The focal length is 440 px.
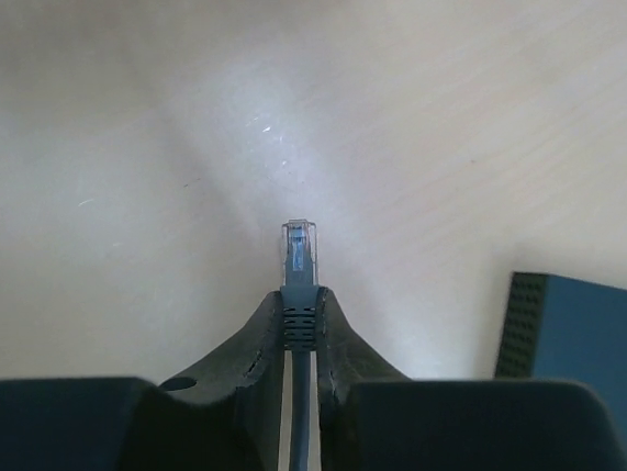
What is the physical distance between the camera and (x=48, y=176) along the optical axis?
160 mm

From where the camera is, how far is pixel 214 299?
0.164 metres

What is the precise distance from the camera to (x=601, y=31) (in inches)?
7.25

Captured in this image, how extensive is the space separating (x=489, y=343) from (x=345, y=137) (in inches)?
3.95

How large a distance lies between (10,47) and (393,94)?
0.145m

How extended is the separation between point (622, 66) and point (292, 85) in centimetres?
14.2

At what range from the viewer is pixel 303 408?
136 mm

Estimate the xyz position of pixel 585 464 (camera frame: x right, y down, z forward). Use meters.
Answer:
(0.019, 0.016, 0.030)

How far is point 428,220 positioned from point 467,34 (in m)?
0.079

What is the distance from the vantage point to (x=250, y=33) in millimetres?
170

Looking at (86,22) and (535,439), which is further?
(86,22)

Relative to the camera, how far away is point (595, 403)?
0.033 m

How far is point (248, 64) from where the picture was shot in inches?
6.66

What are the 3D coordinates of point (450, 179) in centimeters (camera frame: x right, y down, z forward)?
(5.5, -2.3, 17.5)

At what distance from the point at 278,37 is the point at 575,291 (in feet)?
0.480

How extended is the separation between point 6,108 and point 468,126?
0.177m

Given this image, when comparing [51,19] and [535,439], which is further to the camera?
[51,19]

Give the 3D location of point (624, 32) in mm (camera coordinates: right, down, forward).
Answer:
(134, -87, 185)

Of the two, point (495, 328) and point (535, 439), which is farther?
point (495, 328)

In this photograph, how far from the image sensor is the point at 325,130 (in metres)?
0.171

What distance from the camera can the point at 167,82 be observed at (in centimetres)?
16.6
